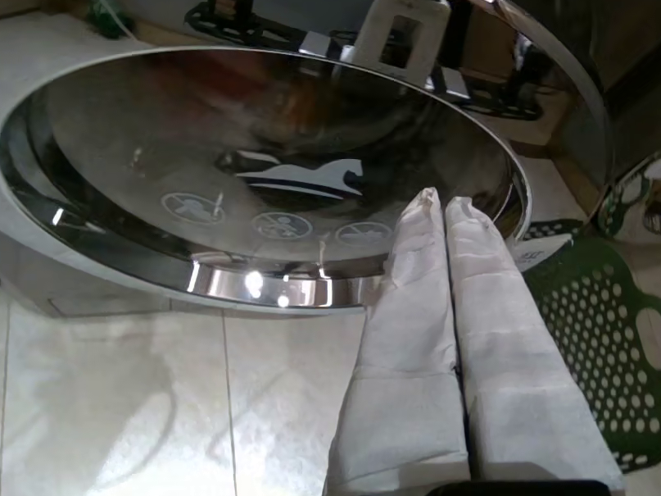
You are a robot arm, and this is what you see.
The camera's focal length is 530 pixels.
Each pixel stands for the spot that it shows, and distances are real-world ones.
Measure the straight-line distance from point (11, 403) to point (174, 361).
Straight line: 0.249 meters.
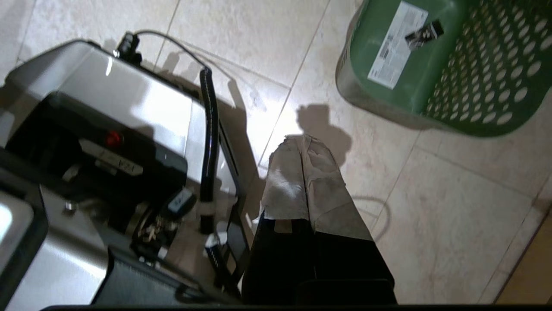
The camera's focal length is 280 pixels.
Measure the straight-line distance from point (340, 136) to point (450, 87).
Straight line: 0.255 meters.
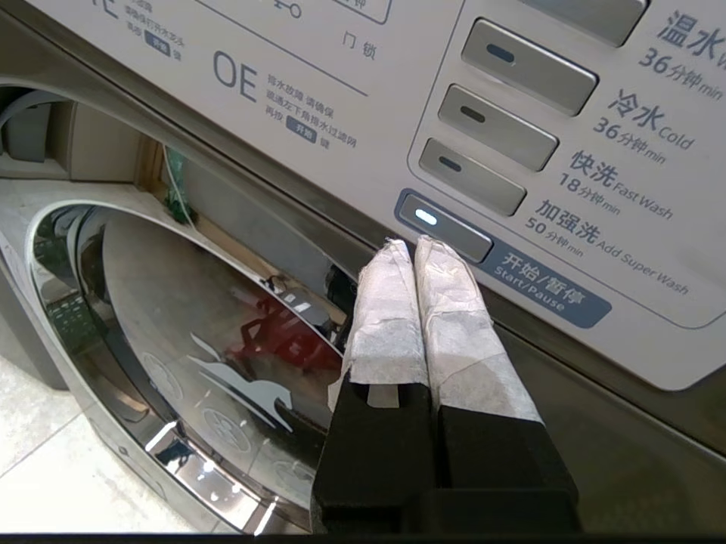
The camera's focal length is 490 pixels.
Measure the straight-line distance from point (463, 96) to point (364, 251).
Straight line: 0.073 meters.
